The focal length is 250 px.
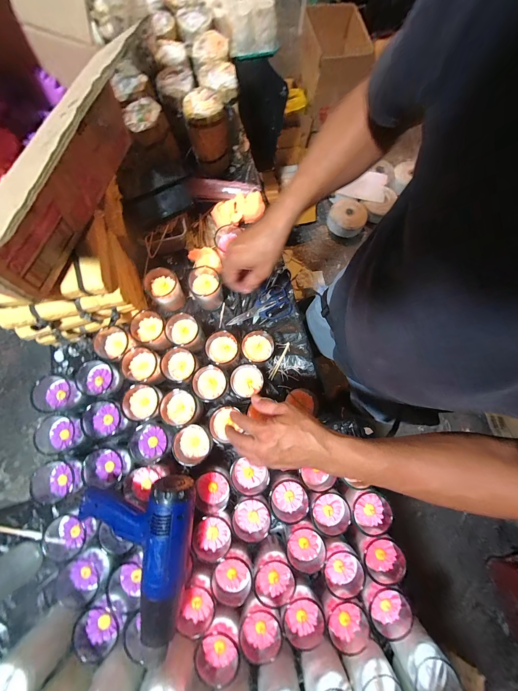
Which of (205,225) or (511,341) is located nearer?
(511,341)

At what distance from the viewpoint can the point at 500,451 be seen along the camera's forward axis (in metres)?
0.30

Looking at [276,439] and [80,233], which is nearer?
[276,439]

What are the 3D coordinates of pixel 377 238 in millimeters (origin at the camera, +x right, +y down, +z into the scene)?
(159, -143, 341)

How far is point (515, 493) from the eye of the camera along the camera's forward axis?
0.27 meters

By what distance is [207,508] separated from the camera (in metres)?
0.46

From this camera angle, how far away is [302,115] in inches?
52.03

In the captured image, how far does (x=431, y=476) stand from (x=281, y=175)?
1.64 metres

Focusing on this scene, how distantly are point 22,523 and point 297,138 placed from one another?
183.3 cm

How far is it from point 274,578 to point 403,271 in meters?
0.53

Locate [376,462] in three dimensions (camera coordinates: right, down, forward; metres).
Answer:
(0.146, 0.145, 0.314)

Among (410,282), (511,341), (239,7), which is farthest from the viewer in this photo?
(239,7)

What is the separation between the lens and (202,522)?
45.5 centimetres

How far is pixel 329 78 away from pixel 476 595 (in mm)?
2480

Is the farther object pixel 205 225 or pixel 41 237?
pixel 205 225

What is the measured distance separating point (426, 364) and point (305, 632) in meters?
0.49

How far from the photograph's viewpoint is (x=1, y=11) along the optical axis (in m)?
0.33

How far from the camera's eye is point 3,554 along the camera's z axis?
19.00 inches

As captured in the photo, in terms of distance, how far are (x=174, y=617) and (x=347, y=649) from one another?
28.5cm

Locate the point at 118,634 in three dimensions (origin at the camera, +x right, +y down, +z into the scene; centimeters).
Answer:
(-23.0, 47.3, 41.5)

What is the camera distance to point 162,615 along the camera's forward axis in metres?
0.37

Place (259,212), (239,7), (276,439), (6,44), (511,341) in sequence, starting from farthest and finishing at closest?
1. (239,7)
2. (259,212)
3. (6,44)
4. (276,439)
5. (511,341)

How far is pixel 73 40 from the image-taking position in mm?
351
